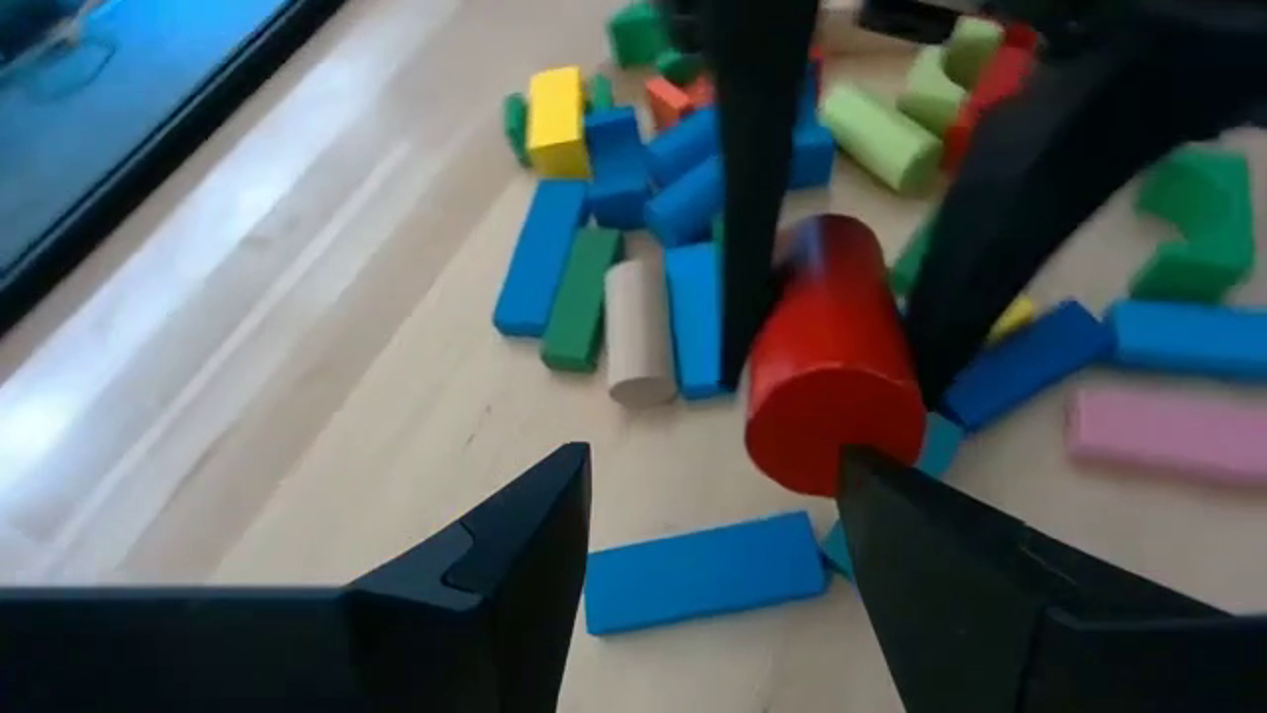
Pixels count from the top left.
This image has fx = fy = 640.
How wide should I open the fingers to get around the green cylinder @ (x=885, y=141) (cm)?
Best guess: 2.9 centimetres.
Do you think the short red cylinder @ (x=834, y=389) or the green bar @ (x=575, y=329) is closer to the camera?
That's the short red cylinder.
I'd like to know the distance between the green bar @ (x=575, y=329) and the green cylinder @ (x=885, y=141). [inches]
approx 6.8 inches
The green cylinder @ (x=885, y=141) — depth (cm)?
Close to 30.5 centimetres.
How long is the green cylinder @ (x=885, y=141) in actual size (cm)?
Best guess, 6.6 centimetres.
